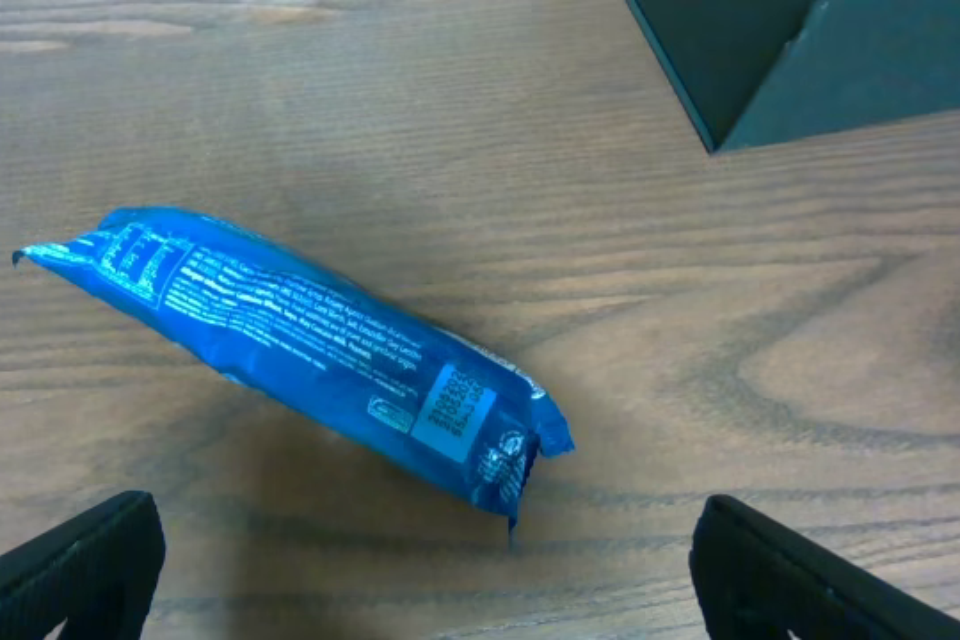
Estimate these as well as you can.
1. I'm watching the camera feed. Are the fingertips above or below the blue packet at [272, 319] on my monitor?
In the picture, the fingertips are below the blue packet at [272, 319].
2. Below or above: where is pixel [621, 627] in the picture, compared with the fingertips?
In the picture, pixel [621, 627] is below the fingertips.
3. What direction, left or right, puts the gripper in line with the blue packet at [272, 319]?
I'm going with left.
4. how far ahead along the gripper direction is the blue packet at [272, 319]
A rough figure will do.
Still 3 in.
